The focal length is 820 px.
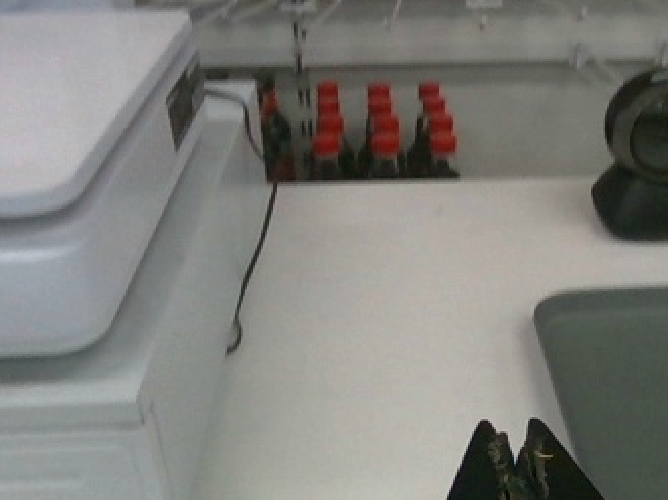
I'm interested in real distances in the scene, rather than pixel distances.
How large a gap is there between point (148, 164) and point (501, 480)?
1.184ft

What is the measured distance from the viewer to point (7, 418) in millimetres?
344

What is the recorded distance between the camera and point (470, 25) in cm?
112.3

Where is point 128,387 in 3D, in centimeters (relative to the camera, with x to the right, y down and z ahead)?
(-8.3, 5.6, 34.3)

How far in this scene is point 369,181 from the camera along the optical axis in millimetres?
965

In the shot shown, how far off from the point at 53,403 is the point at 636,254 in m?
0.462

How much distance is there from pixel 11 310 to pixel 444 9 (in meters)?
0.906

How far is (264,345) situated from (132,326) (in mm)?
183

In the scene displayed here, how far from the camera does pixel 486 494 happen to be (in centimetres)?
8.1

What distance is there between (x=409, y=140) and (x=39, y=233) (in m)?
0.794

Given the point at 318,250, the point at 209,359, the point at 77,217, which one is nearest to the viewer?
the point at 77,217

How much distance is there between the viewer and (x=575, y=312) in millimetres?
548

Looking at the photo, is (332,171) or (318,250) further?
(332,171)

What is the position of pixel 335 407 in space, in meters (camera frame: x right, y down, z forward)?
(0.002, 0.095, 0.491)

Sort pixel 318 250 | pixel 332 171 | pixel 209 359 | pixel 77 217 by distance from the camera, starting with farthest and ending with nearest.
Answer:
pixel 332 171
pixel 318 250
pixel 209 359
pixel 77 217

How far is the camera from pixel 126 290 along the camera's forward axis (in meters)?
0.374

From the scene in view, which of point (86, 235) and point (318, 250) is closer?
point (86, 235)

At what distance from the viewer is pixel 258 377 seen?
52.2 centimetres

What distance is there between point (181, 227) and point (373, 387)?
152 millimetres

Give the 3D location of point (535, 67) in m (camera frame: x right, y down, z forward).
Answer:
(0.291, -0.264, 1.150)

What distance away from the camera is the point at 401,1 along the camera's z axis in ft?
3.641

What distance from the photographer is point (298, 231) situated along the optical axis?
69.8 cm

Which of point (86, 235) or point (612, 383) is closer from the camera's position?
point (86, 235)
